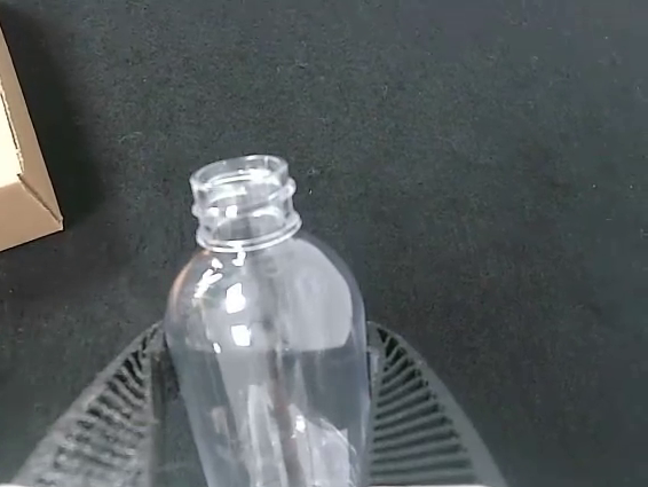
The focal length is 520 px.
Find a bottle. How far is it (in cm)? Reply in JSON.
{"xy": [265, 320], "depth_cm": 12.0}
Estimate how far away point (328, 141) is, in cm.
26.5
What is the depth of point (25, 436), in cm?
22.5
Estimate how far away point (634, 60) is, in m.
0.280
